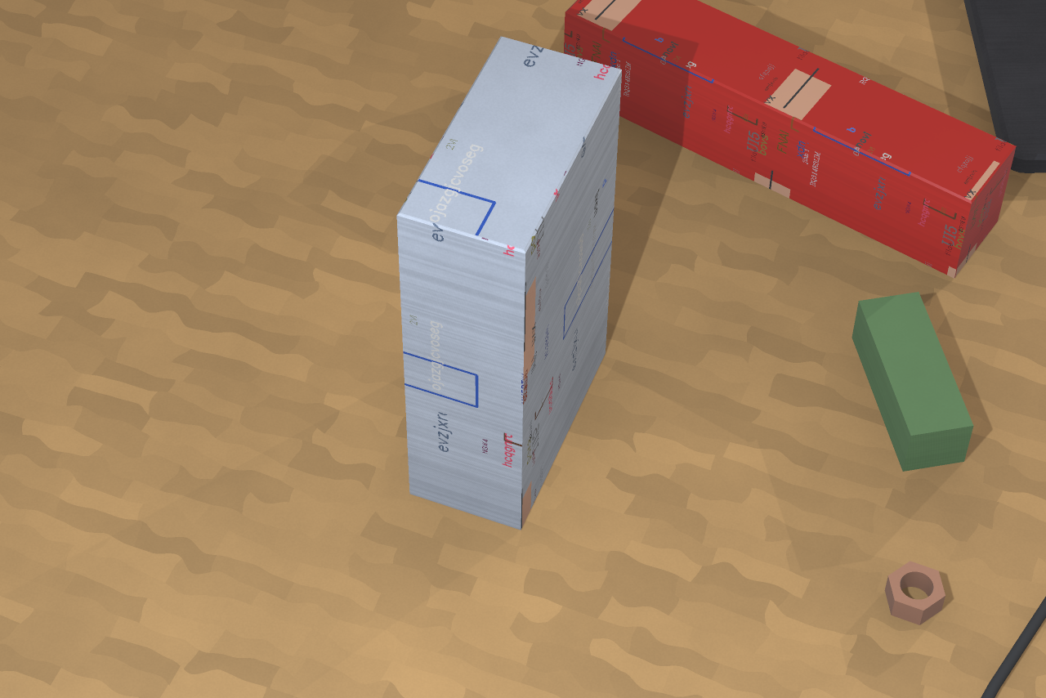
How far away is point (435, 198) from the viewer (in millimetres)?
785

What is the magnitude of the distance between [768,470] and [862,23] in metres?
0.263

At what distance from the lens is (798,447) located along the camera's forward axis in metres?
0.921

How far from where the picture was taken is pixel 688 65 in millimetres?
990

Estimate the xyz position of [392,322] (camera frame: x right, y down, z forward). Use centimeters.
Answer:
(-5.4, -1.1, 96.0)

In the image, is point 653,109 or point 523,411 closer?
point 523,411

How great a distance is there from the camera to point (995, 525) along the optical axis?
89.8 centimetres

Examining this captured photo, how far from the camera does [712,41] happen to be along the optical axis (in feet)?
3.279

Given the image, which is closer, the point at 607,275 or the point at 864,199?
the point at 607,275

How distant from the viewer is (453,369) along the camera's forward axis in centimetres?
83.3

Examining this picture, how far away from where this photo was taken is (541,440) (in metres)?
0.881

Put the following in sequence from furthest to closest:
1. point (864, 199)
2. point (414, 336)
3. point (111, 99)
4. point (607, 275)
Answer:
point (111, 99), point (864, 199), point (607, 275), point (414, 336)

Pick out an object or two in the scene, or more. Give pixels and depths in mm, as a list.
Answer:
- box (507, 278): 784 mm

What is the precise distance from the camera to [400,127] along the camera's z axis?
103.1cm

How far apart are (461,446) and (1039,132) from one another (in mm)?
317

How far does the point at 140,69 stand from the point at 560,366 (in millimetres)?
290

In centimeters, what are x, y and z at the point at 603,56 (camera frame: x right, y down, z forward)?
(3.5, -12.7, 101.6)
